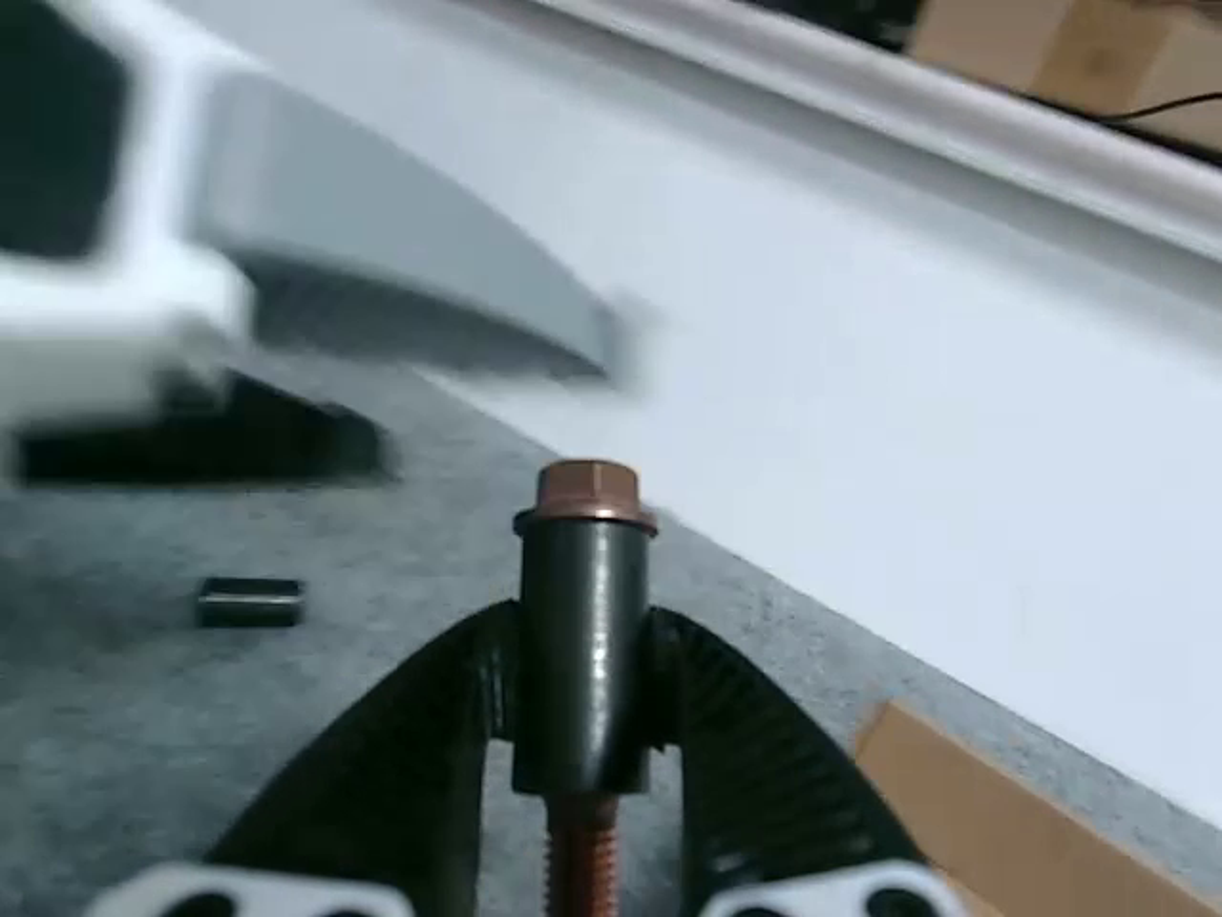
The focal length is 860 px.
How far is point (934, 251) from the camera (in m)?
0.428
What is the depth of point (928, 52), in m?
0.423
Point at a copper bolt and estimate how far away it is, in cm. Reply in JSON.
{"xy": [587, 491], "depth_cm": 12.4}
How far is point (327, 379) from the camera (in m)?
0.523
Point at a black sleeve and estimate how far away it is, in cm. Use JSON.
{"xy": [583, 642], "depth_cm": 11.6}
